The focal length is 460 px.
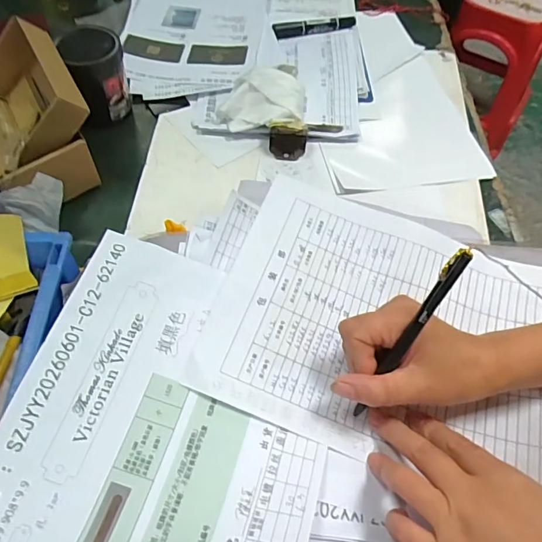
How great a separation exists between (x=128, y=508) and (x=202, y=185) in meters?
0.381

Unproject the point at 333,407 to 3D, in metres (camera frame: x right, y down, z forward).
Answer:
(0.046, 0.100, 0.337)

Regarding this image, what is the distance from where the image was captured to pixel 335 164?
580mm

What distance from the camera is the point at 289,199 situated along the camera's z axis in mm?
414

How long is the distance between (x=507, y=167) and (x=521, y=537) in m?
1.737

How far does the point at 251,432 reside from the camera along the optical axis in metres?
0.320

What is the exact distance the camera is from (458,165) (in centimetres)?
60.2

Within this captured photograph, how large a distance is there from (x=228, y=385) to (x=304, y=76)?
50.7cm

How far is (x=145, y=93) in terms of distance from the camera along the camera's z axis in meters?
0.642

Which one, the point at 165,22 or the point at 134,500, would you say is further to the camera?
the point at 165,22

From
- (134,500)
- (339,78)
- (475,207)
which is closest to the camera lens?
(134,500)

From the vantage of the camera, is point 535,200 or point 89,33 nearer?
point 89,33

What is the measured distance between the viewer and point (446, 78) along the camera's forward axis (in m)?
0.707

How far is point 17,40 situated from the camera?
526 millimetres

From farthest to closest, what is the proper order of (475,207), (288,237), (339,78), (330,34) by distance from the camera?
(330,34) > (339,78) > (475,207) > (288,237)

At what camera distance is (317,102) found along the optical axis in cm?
64.8

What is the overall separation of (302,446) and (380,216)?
0.217m

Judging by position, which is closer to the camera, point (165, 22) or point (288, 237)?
point (288, 237)

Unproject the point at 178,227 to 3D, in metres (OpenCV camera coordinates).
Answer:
(-0.102, -0.047, 0.505)

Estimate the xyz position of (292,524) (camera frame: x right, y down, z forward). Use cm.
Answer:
(1.3, 15.4, 27.8)

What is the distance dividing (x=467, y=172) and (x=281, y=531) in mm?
497

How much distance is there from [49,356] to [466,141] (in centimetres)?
57.2

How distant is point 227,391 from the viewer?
328 millimetres
